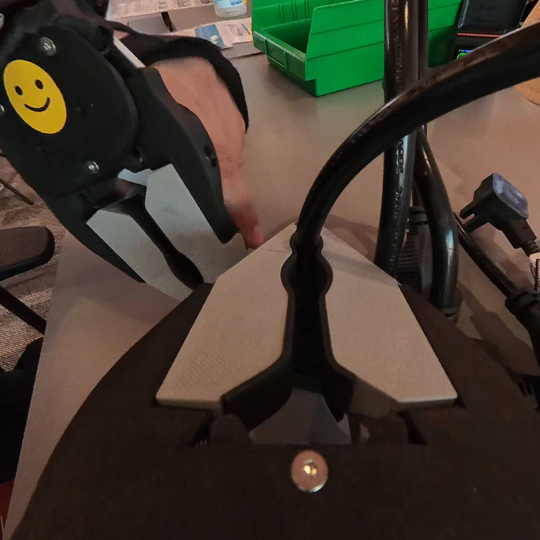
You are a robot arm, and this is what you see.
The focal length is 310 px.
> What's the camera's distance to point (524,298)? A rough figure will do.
15 centimetres
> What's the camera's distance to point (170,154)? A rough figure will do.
13 centimetres
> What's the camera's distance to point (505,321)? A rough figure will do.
18 centimetres
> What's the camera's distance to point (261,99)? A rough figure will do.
44 centimetres
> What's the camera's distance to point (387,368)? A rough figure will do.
7 centimetres
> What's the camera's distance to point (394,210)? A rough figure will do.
9 centimetres
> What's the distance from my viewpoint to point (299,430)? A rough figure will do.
16 centimetres
